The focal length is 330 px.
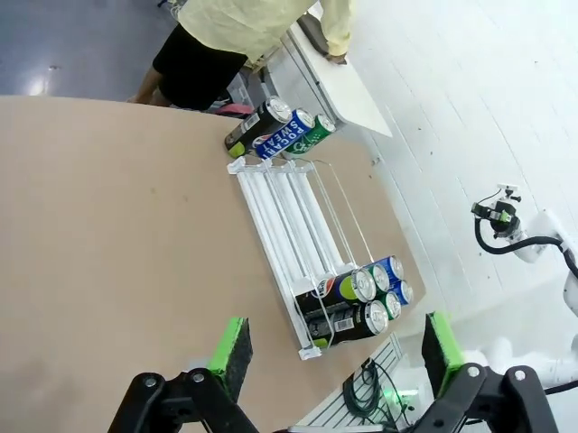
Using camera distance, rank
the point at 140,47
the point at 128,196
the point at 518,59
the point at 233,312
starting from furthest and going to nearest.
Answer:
the point at 140,47 > the point at 518,59 > the point at 233,312 > the point at 128,196

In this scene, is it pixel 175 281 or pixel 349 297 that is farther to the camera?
pixel 349 297

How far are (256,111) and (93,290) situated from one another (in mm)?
399

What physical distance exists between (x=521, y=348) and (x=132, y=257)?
6.925 ft

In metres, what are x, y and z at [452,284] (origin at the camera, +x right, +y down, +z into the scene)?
(1.021, 0.401, 1.834)

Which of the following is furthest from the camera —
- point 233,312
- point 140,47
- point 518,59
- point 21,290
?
point 140,47

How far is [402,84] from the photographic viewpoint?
6.226 feet

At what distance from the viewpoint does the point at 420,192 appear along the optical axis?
1.92 metres

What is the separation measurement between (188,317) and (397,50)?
210.3cm

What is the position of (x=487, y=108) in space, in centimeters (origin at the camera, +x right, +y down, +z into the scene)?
(116.5, -65.1, 158.8)

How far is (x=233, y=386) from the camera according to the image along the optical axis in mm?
110

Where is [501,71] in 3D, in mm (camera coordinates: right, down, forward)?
(1253, -869, 1486)

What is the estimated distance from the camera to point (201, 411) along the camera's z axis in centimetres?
8.2

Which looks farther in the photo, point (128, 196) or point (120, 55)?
point (120, 55)

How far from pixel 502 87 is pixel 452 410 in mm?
2046

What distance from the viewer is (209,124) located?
61.2cm

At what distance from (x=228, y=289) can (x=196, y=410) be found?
407mm

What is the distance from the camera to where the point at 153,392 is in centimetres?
8.6

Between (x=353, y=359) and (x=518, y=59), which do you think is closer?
(x=353, y=359)

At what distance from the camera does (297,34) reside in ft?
4.33

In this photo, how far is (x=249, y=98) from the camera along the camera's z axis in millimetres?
2179

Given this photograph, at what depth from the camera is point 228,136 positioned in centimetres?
61.3

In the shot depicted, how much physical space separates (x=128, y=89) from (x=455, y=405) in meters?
1.91
